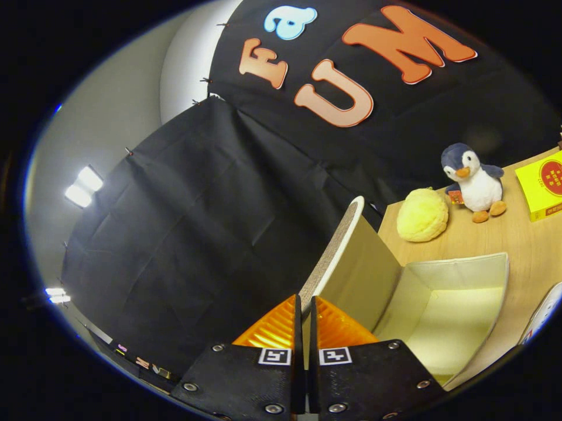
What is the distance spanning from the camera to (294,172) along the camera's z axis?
98.3 cm

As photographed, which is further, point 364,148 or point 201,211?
point 201,211

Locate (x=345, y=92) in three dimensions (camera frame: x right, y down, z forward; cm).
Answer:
(22.2, -51.9, 56.3)

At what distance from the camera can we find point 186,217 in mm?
842

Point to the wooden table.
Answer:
(533,245)

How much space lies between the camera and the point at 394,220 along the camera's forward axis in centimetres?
65.4

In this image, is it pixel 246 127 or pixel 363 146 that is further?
pixel 246 127

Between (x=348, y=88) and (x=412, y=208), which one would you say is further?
(x=348, y=88)

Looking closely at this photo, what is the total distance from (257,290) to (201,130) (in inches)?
41.04

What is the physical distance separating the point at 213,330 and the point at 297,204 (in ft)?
2.835

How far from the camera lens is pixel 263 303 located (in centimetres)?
81.2

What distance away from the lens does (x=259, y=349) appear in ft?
0.213

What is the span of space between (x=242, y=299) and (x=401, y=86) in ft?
3.815

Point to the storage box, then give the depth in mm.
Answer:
[451,315], 205 mm

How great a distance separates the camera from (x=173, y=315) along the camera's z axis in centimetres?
69.2

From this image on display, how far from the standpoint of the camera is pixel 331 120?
0.737 m

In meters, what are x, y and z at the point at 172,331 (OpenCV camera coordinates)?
(-0.578, 0.675, 0.661)

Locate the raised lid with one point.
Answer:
(333,252)

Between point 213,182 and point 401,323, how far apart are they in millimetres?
961

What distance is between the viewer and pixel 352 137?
750mm
